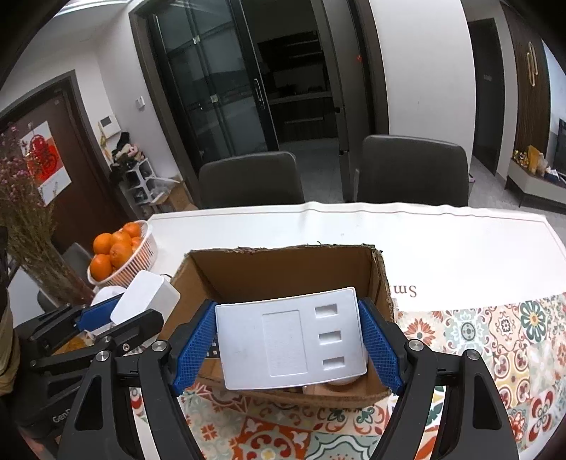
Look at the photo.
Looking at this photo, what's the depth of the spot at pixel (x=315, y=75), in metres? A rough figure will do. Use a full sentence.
The estimated depth of the spot at pixel (x=315, y=75) from the camera is 2.46 metres.
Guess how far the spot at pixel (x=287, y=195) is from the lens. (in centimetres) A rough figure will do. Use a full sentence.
The spot at pixel (x=287, y=195) appears at a camera distance of 62 centimetres.
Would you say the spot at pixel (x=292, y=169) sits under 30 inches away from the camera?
Yes
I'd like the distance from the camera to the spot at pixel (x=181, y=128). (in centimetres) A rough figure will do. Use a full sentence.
The spot at pixel (x=181, y=128) appears at a camera distance of 140 centimetres.
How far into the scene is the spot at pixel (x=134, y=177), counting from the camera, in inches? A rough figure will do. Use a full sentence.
The spot at pixel (x=134, y=177) appears at a camera distance of 57 inches.
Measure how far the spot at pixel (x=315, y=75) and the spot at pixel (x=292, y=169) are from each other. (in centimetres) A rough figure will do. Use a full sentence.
The vector from the spot at pixel (x=315, y=75) to the spot at pixel (x=292, y=169) has a length of 295 centimetres.
